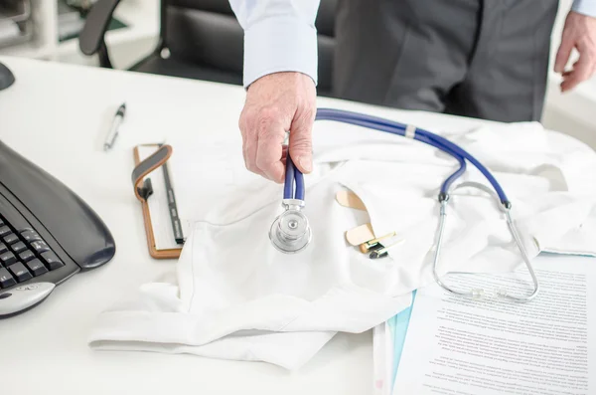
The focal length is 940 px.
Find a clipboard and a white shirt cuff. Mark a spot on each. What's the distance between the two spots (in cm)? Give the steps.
Clipboard: pixel (148, 191), depth: about 137.3 cm
White shirt cuff: pixel (280, 48), depth: about 131.6 cm
Difference in the image plane: about 28.0 cm
Depth difference = 137.3 - 131.6 = 5.7 cm
Total distance = sqrt(difference in the image plane^2 + depth difference^2) = sqrt(28.0^2 + 5.7^2) = 28.6 cm
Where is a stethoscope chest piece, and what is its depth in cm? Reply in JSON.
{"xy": [291, 228], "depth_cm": 123.1}
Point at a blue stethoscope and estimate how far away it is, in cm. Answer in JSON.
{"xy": [299, 226], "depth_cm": 123.2}
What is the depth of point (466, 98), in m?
1.790
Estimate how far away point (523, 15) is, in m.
1.675
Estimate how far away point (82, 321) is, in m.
1.199
